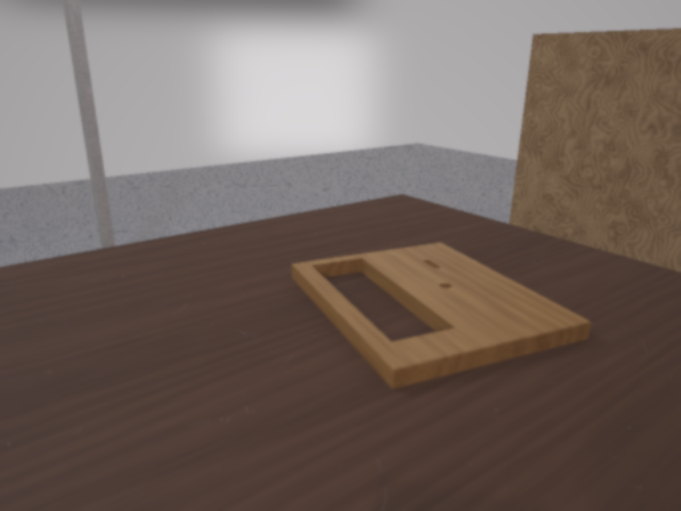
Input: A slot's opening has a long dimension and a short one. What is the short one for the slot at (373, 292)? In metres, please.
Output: 0.03
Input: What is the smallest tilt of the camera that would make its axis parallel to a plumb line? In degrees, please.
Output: 70
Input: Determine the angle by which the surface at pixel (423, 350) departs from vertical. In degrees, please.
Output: 90
